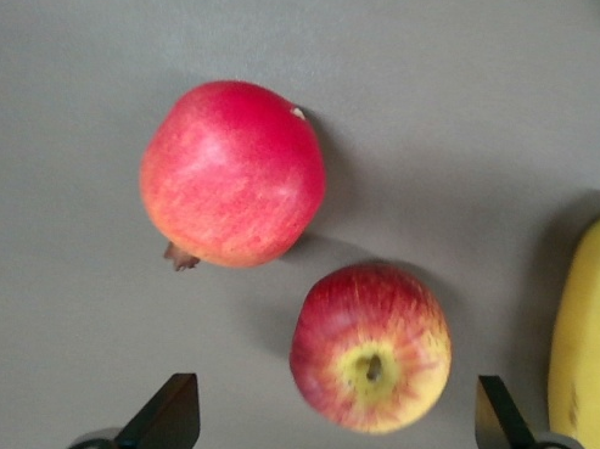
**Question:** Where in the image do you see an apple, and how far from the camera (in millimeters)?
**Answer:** [370, 347], 195 mm

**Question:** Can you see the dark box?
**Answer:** no

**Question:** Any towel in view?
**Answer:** no

